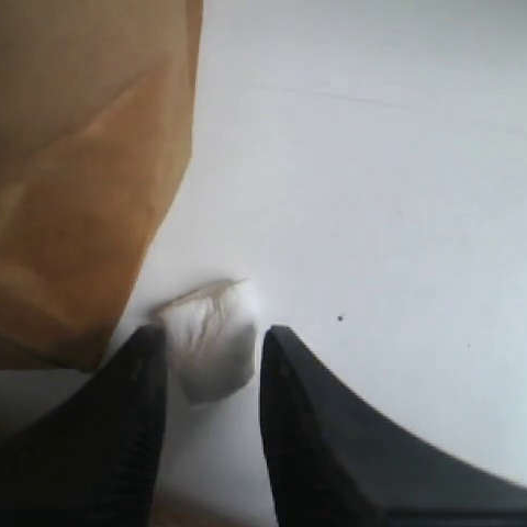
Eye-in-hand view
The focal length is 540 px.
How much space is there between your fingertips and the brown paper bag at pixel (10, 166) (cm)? It measures 7.0 centimetres.
